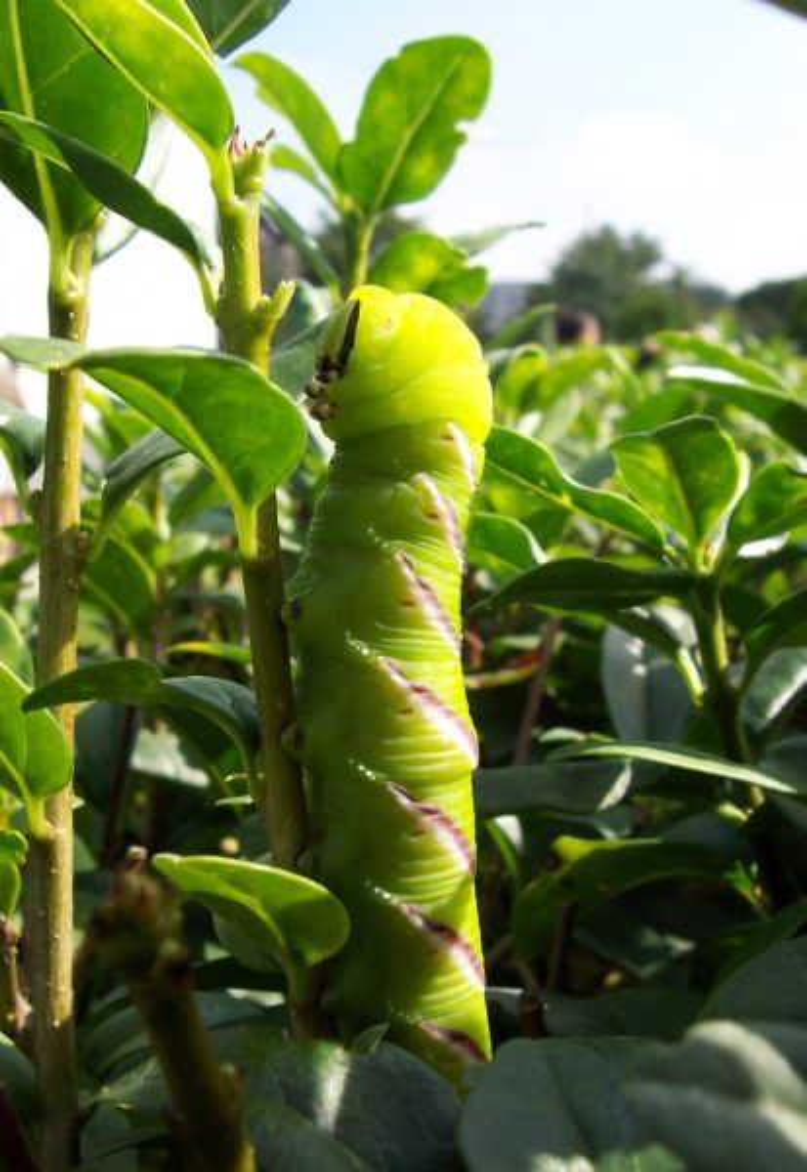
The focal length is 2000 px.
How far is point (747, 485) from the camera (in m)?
0.241
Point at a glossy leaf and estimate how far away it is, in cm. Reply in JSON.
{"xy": [675, 762], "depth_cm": 20.5}
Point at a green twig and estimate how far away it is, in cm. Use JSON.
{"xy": [264, 534], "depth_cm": 20.0}
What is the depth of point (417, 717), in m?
0.219
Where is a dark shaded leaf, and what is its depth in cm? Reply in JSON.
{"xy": [565, 489], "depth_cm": 23.9}
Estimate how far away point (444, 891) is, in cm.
21.7
